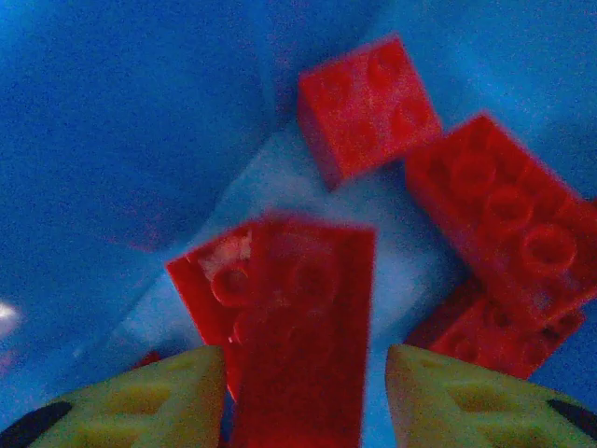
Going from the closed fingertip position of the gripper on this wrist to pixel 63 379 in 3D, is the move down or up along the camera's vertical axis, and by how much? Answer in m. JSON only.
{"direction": "down", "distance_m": 0.022}

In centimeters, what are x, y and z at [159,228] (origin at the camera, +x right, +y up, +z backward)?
(-4.2, 0.0, -11.0)

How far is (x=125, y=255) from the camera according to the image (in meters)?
0.10

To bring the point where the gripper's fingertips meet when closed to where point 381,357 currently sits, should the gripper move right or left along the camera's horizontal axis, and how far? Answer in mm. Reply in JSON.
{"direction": "right", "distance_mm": 30}

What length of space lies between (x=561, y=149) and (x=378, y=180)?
7.2 centimetres

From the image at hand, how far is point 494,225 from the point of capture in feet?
0.35

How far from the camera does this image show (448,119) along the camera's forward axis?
142mm

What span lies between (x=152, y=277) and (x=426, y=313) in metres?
0.11

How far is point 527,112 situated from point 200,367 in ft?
0.48

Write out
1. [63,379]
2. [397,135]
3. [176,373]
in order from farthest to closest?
[63,379] → [397,135] → [176,373]

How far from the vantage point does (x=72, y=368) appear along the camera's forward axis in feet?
0.44

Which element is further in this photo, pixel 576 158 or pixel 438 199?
pixel 576 158

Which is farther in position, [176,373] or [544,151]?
[544,151]

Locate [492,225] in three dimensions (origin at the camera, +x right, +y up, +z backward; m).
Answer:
(0.057, 0.001, -0.108)

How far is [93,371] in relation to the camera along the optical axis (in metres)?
0.14

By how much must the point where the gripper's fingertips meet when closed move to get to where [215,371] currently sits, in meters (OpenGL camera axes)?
(-0.021, 0.002, 0.009)

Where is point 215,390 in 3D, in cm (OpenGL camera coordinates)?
(-1.9, -3.7, -8.4)

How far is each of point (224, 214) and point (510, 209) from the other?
97mm

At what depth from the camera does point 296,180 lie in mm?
141

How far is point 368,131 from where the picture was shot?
11.2cm

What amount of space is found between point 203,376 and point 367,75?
0.10m

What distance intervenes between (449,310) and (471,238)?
36mm

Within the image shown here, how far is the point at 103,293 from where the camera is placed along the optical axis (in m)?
0.11

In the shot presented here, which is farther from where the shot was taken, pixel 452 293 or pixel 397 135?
pixel 452 293

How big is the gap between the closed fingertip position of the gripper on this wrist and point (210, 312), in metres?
0.04

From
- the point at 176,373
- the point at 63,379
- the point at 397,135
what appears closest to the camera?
the point at 176,373

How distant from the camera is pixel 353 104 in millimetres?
112
